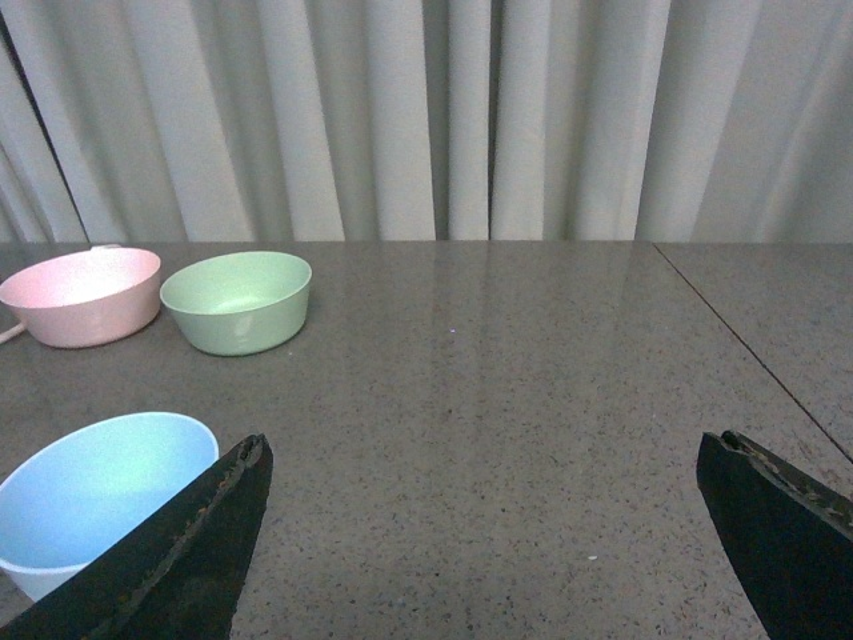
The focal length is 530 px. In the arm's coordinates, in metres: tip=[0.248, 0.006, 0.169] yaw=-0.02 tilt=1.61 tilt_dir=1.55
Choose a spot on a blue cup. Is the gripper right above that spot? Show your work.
Blue cup: pixel (93, 495)
Going straight down, the gripper lands: below the picture
Gap right in the picture ≈ -0.156 m
Gap up in the picture ≈ 0.089 m
Picture right, in the arm's axes = (cos(yaw), sin(yaw)) = (cos(-0.02), sin(-0.02)) = (1.000, -0.020)
Picture up, in the arm's axes = (-sin(yaw), cos(yaw)) = (0.020, 1.000)
Move = gap right × picture right + gap up × picture up = -0.156 × (1.000, -0.020) + 0.089 × (0.020, 1.000) = (-0.154, 0.092) m
New position = tip + move = (0.248, 0.006) + (-0.154, 0.092) = (0.094, 0.098) m
Length of the move = √((-0.154)² + 0.092²) = 0.179 m
Lined up (within 0.02 m)? 0.179 ≥ 0.02, so no
